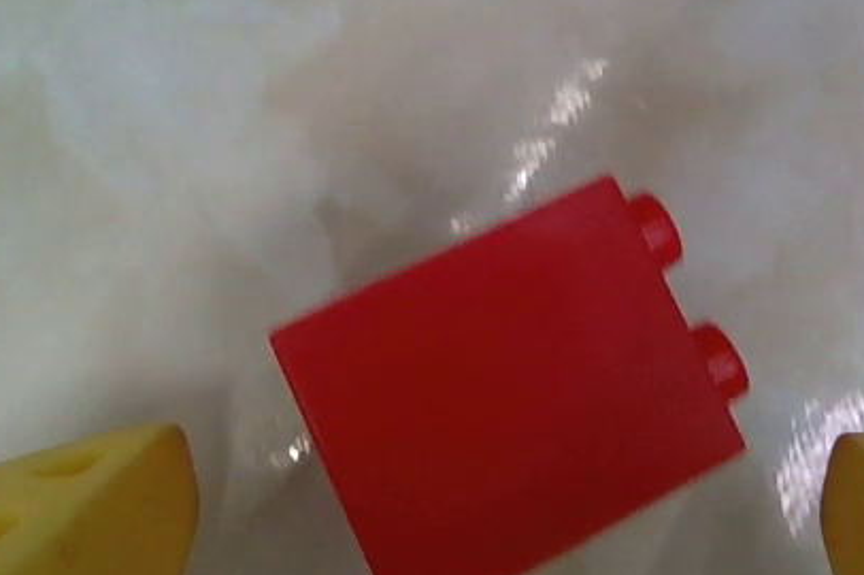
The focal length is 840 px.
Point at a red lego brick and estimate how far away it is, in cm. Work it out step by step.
Pixel: (513, 392)
Edges: (335, 487), (679, 315)
Apparent size = √((679 - 335)² + (487 - 315)²) = 385 px
Real size ≈ 3.8 cm
Depth = focal length · real size / apparent size = 840 · 3.8 / 385 = 8.3 cm
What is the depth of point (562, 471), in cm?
8.2
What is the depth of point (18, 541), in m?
0.066
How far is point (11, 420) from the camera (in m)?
0.105
